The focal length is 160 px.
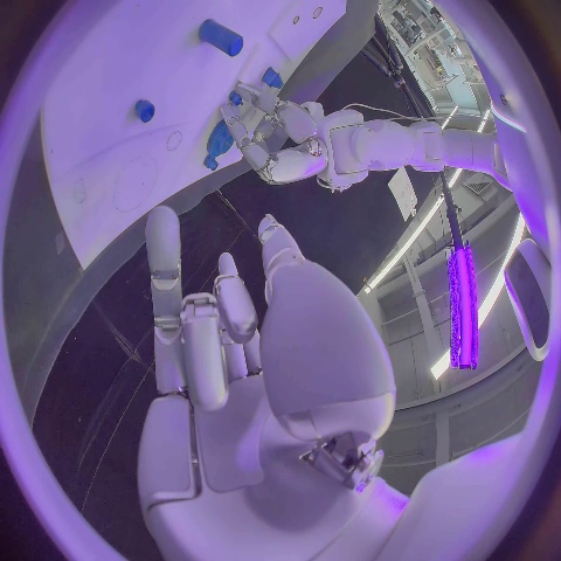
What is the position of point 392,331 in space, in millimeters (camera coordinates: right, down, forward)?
(2133, 751, 2357)

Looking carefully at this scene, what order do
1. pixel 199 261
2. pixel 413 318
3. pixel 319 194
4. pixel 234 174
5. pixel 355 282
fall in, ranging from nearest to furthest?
pixel 234 174 → pixel 199 261 → pixel 319 194 → pixel 355 282 → pixel 413 318

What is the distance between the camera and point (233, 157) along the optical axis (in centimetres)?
33.0

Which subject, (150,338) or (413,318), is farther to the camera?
(413,318)

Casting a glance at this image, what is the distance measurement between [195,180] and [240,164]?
0.661 ft

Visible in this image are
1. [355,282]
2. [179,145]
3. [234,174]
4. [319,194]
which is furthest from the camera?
[355,282]

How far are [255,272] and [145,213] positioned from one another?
0.782 meters

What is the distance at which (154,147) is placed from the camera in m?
0.124

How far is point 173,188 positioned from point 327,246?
0.959m

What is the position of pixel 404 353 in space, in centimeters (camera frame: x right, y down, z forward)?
(212.2, 96.5, 195.5)

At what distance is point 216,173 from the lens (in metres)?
0.322

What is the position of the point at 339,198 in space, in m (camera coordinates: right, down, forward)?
(0.410, -0.419, 0.907)

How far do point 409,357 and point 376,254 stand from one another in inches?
76.93

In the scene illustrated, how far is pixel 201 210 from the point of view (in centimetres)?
76.1

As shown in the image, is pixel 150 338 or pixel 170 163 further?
pixel 150 338

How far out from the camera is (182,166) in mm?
194

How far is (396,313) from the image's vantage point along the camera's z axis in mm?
2368

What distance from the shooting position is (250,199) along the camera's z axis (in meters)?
0.915

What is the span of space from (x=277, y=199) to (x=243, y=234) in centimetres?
27.2

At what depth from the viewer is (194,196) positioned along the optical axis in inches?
11.85

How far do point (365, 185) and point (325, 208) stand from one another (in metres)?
0.314

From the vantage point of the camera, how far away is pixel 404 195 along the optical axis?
88.8cm
